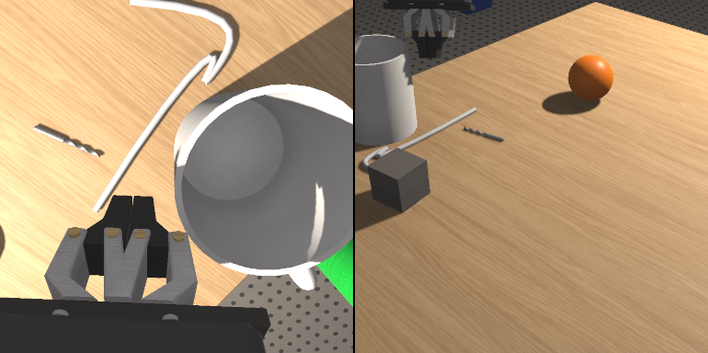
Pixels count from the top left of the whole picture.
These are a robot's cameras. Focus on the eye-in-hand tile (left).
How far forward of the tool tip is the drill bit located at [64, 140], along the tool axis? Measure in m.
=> 0.084
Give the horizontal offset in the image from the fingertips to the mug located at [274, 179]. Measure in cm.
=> right 9.5
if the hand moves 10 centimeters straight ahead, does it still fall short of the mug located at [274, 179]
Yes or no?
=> No
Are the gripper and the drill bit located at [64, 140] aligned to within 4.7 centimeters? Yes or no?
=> No
